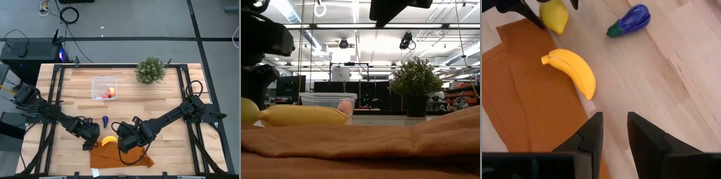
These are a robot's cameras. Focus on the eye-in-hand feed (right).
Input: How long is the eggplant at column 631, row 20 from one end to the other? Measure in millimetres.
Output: 66 millimetres
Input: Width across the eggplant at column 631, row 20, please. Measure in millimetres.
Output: 32 millimetres
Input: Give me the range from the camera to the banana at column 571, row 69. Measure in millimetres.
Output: 243 millimetres
